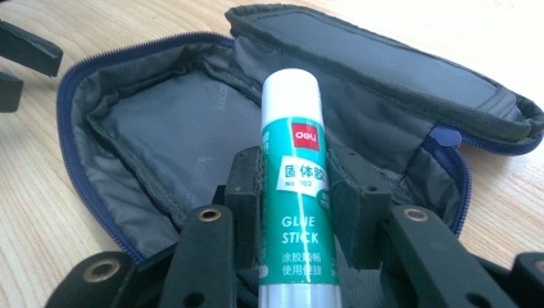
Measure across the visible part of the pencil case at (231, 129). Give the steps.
Physical size ≈ 26.9 cm
Edge pixels: (60, 143), (534, 105)
Apparent size = √((534 - 60)² + (143 - 105)²) = 476 px
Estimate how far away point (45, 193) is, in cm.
16.7
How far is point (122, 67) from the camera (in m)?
0.182
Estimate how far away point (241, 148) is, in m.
0.172
